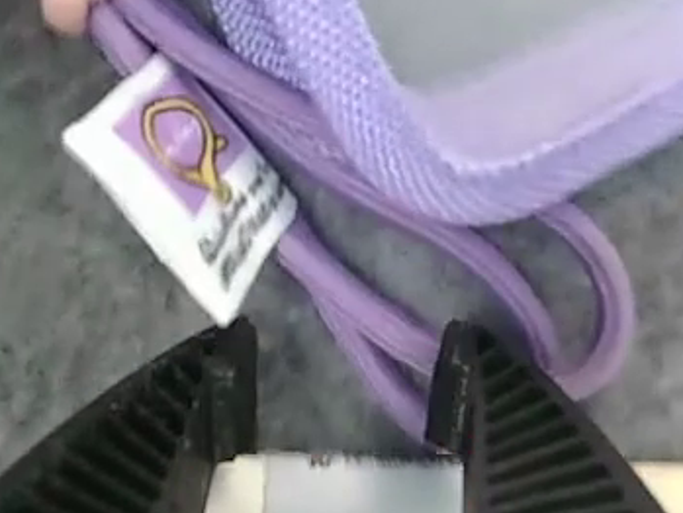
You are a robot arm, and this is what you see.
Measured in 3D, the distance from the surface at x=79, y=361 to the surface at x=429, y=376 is 5.2 centimeters.
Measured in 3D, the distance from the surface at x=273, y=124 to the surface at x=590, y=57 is 5.0 centimeters.
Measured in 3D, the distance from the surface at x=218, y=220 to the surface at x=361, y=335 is 3.0 centimeters.
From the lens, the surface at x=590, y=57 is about 13.3 centimeters away.
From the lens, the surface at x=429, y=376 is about 13.7 centimeters away.
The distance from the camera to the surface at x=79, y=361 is 12.7 centimeters.
